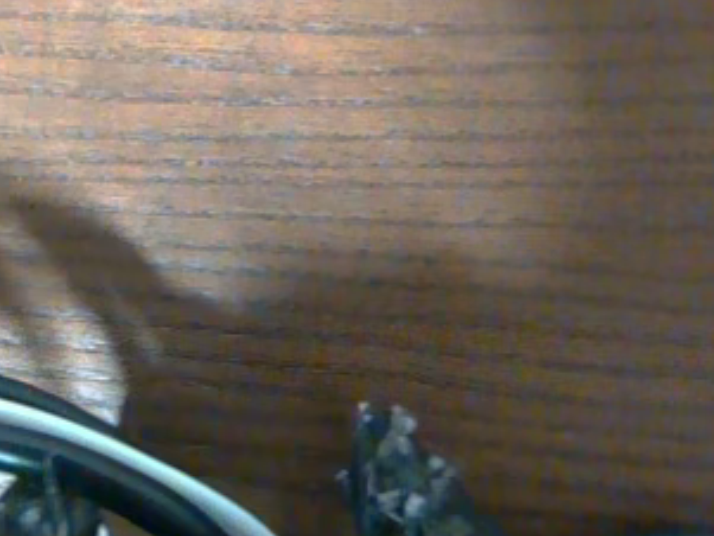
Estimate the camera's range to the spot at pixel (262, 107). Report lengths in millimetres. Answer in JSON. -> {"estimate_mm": 107}
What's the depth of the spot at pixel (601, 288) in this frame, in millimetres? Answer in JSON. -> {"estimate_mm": 106}
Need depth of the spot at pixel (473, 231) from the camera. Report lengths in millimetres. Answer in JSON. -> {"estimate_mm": 106}
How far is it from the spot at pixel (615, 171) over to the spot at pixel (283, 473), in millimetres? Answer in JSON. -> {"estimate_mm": 58}
